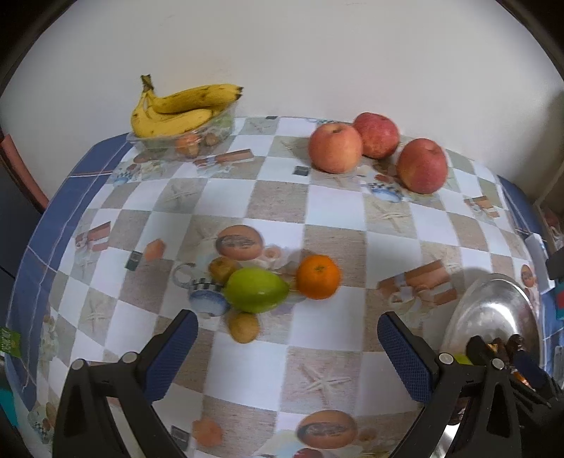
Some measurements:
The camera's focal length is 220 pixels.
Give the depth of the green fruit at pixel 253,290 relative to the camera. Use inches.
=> 6.6in.
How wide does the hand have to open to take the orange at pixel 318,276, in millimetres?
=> 37mm.
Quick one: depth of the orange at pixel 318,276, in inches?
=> 6.7in.
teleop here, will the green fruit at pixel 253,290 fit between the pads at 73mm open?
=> Yes.
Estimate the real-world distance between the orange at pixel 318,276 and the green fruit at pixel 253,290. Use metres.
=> 0.052m.
